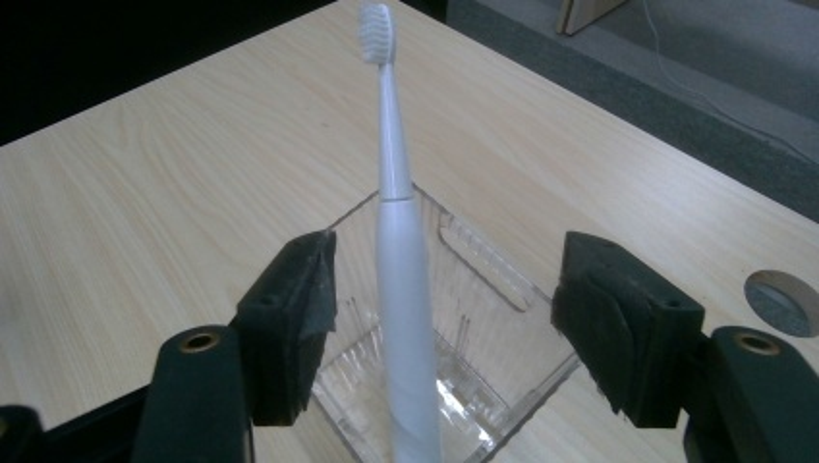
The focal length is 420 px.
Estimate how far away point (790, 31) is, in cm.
157.6
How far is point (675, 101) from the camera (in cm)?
138.3
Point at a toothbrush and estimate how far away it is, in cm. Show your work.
Position in the image: (398, 242)
Endpoints: (377, 235), (421, 231)
Size in the image = sqrt((421 - 377)^2 + (235 - 231)^2) = 44 px
Actual size: about 2.0 cm
Depth = focal length * actual size / size in the image = 420 * 2.0 / 44 = 19.1 cm
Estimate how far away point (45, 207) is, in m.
0.344
